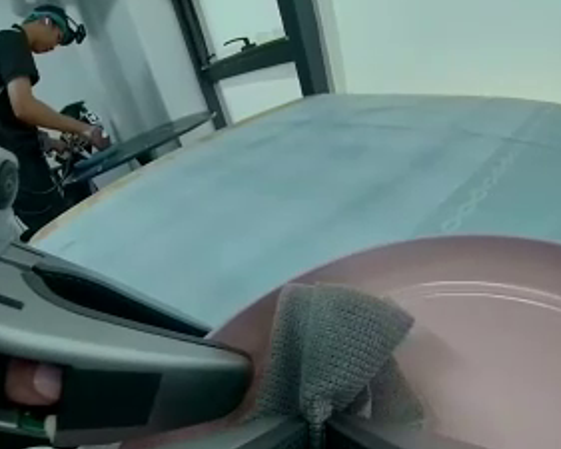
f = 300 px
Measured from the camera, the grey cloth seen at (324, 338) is 10.3 centimeters away.
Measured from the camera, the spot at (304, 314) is 11.1 centimeters away.
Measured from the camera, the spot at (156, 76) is 171.8 centimeters away.
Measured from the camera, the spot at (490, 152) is 28.1 centimeters away.
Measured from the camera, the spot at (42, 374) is 6.5 centimeters away.
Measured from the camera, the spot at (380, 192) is 26.5 centimeters away.
